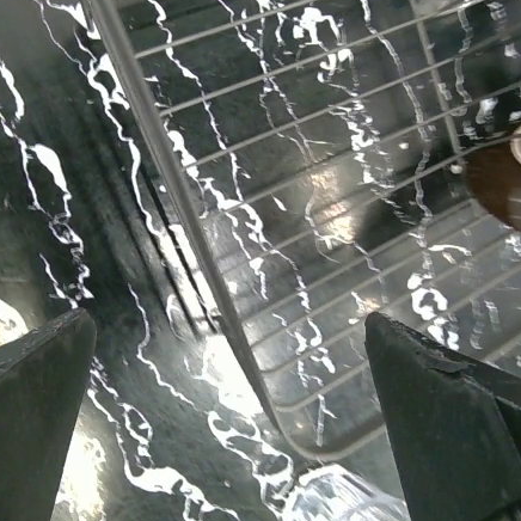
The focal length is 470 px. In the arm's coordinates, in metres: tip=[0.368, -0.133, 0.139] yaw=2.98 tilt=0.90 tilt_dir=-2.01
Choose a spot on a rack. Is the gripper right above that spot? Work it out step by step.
Rack: pixel (384, 232)
Going straight down, the gripper lands at: (159, 293)
Gap right in the image ~ 0.153 m
Gap up in the image ~ 0.040 m
Image right, in the arm's axes = (cos(yaw), sin(yaw)) = (cos(2.98), sin(2.98)) = (-0.987, 0.161)
Image up, in the arm's axes = (-sin(yaw), cos(yaw)) = (-0.161, -0.987)
Move = gap right * image right + gap up * image up = 0.153 * (-0.987, 0.161) + 0.040 * (-0.161, -0.987) = (-0.157, -0.015) m
New position = tip + move = (0.368, -0.133) + (-0.157, -0.015) = (0.211, -0.148) m
Distance to move = sqrt((-0.157)**2 + (-0.015)**2) = 0.158 m
Lined up (within 0.02 m)? 0.158 >= 0.02, so no
